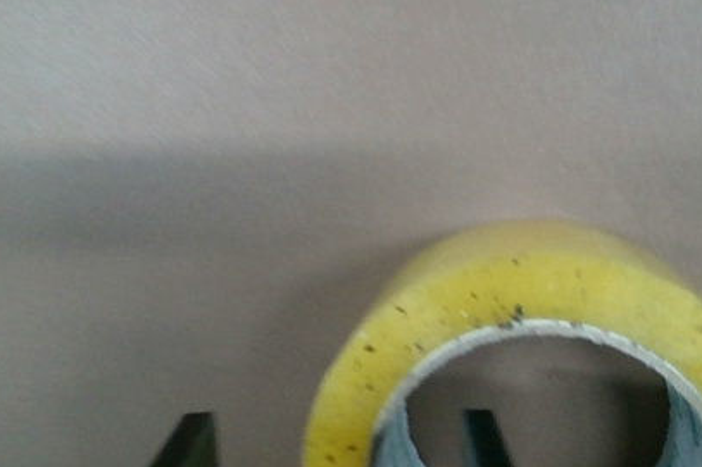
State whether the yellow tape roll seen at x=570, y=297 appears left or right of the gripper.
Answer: It's right for the yellow tape roll seen at x=570, y=297.
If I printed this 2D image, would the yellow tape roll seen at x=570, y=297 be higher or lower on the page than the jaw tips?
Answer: The yellow tape roll seen at x=570, y=297 is higher in the 2D image.
